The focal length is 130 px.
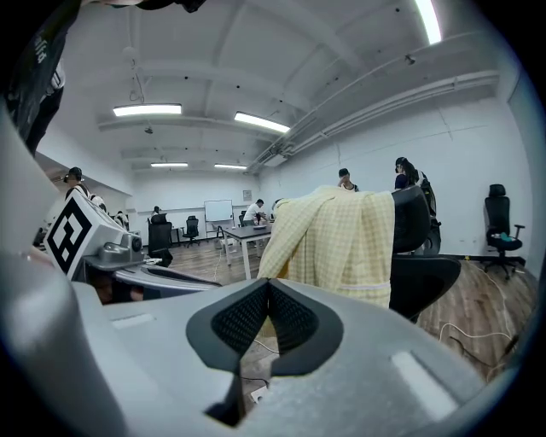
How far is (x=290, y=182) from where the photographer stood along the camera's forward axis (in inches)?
175.84

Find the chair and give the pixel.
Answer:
[422, 273]

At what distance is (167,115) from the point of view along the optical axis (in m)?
2.026

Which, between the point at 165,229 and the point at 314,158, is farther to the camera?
the point at 314,158

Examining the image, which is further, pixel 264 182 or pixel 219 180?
pixel 264 182

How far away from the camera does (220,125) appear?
9.329 feet

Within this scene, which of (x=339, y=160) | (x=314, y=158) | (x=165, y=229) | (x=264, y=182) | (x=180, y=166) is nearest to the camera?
(x=165, y=229)

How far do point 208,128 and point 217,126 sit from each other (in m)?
0.225

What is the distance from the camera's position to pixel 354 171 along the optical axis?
8.402ft

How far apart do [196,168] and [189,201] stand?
1.360m

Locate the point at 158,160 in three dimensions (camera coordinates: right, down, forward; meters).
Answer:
(-4.172, -2.056, 3.652)

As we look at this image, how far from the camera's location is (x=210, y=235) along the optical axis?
511.5 cm

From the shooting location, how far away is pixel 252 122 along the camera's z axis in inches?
85.78

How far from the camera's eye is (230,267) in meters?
2.375

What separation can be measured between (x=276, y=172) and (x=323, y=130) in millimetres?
2793

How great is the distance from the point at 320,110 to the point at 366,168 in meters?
1.810

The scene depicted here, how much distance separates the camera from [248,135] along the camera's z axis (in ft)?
10.909

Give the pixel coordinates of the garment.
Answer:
[341,243]

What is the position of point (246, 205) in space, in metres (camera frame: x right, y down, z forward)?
(-1.099, -0.469, 5.871)
